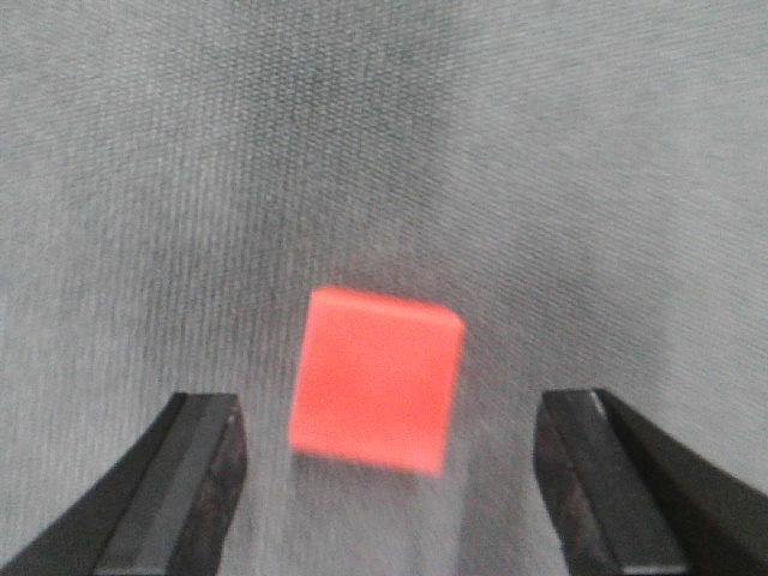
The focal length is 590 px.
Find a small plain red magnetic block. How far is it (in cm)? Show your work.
Pixel: (379, 354)
Opposite edges: (300, 366), (453, 391)
Apparent size = sqrt((453 - 300)**2 + (391 - 366)**2) = 155 px
True size ~ 3.4 cm
Depth = focal length * true size / apparent size = 590 * 3.4 / 155 = 12.9 cm
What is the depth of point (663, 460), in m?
0.085
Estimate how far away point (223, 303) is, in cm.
16.2
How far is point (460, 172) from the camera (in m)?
0.163
